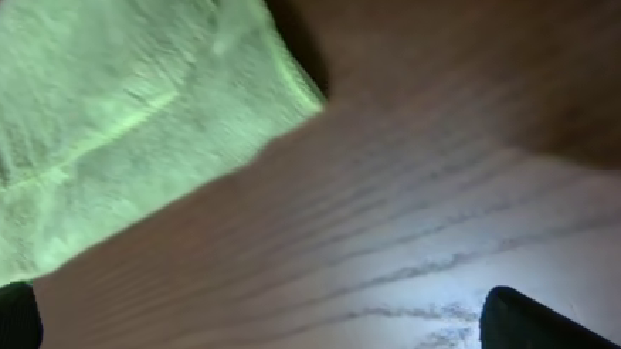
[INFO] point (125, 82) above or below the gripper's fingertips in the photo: Above.
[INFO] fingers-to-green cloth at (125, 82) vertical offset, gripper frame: Up: 0.025 m.
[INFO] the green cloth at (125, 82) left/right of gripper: Left.
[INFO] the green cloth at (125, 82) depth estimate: 0.166 m.
